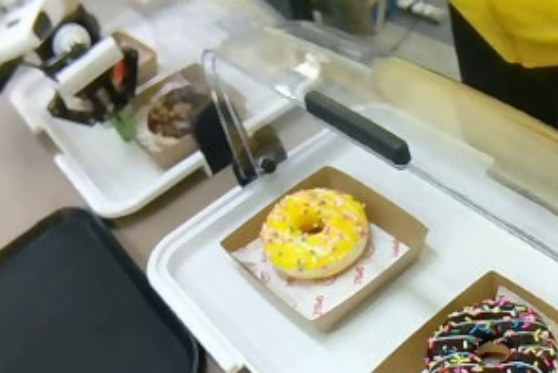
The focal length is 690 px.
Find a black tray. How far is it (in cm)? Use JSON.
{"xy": [52, 360], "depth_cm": 59.6}
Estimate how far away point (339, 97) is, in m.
0.473
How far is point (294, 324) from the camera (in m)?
0.568
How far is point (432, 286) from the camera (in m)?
0.562
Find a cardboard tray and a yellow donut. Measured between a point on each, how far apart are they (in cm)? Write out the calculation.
Cardboard tray: at (384, 213), depth ≈ 59.6 cm
Yellow donut: at (316, 228), depth ≈ 58.4 cm
Gap across the image ≈ 6.0 cm
Depth gap = 59.6 − 58.4 = 1.2 cm
Straight-line distance = √(gap across the image² + depth gap²) = √(6.0² + 1.2²) = 6.1 cm
